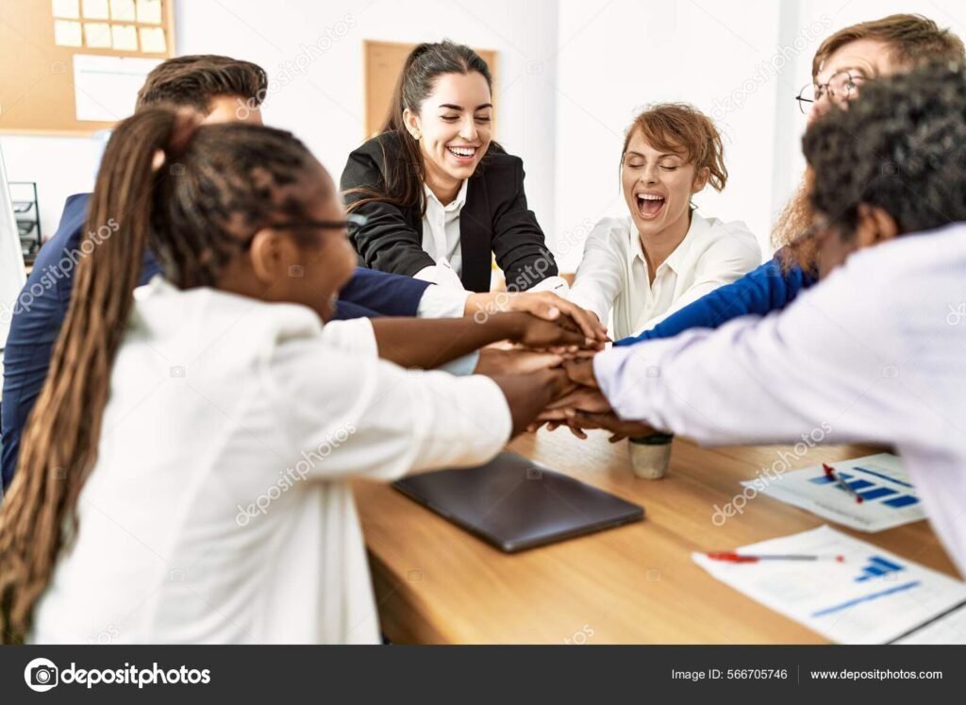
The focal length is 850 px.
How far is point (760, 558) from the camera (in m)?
1.00
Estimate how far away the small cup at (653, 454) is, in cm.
130.1
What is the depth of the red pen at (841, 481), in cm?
125.9
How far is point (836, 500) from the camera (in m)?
1.21
